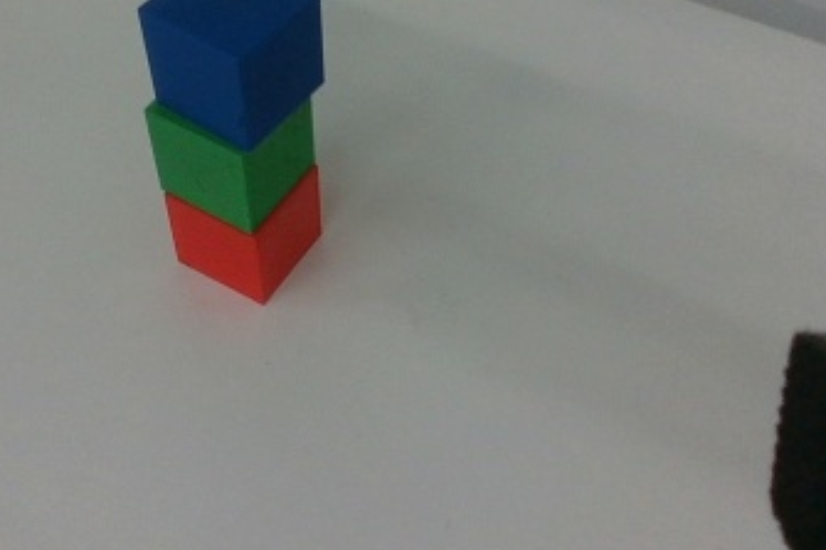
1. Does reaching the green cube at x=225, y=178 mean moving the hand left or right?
left
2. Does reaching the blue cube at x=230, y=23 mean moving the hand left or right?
left
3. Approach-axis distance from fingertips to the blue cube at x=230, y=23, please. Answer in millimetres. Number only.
308
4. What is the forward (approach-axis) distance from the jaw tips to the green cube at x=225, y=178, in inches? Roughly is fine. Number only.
13
